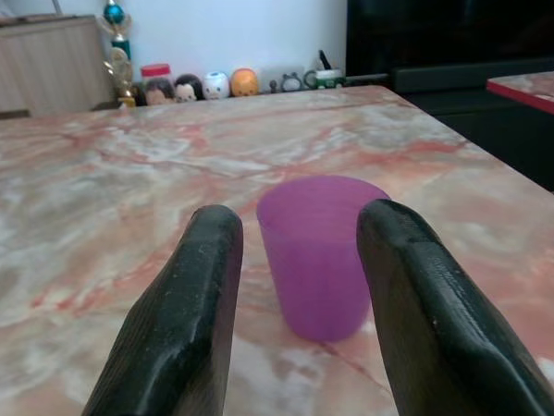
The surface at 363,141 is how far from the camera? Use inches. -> 20.3 inches
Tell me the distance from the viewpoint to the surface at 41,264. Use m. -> 0.326 meters
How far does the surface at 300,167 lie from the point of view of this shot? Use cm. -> 45.9 centimeters
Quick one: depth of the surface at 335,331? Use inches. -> 8.8 inches
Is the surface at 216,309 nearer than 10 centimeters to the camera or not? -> yes
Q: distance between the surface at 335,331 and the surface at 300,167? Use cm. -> 26.5 centimeters
